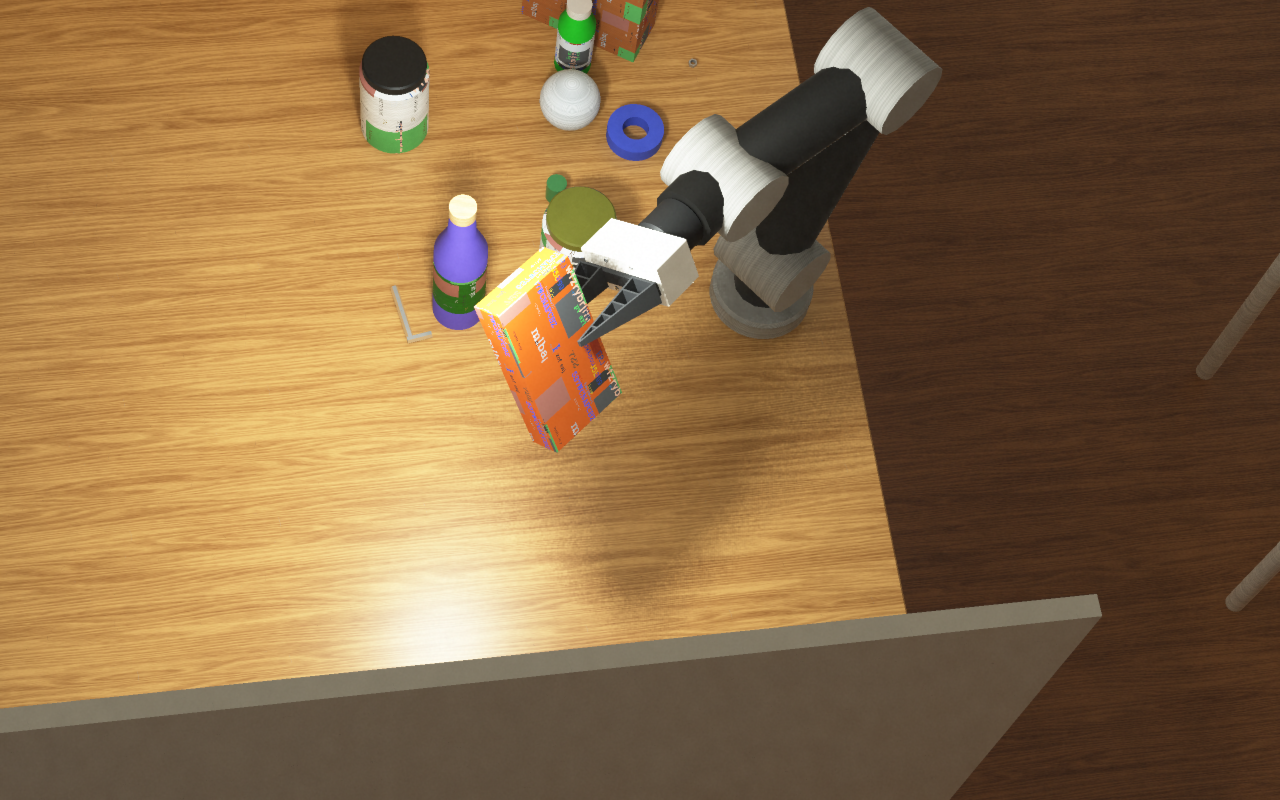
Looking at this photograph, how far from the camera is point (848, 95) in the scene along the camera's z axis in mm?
2299

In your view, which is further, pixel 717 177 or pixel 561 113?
pixel 561 113

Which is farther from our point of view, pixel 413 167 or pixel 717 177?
pixel 413 167

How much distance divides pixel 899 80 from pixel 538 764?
0.79m

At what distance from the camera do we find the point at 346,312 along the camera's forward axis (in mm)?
2577

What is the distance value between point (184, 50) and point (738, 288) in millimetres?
735

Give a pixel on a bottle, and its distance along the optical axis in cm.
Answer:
(459, 267), 245.0 cm

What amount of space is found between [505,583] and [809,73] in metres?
1.46

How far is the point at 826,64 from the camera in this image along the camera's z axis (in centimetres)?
231.9

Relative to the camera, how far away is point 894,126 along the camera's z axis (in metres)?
2.34

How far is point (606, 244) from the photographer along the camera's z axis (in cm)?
225.2

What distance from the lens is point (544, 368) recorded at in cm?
216.6

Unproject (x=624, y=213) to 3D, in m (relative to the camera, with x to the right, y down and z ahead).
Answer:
(-0.018, -0.222, 2.668)

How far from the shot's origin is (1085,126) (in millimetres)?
3646

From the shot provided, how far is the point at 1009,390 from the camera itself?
3.43m

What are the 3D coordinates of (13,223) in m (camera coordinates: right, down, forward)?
(-0.723, -0.204, 2.585)

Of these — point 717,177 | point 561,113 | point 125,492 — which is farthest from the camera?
point 561,113

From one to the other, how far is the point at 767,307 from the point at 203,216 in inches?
26.21
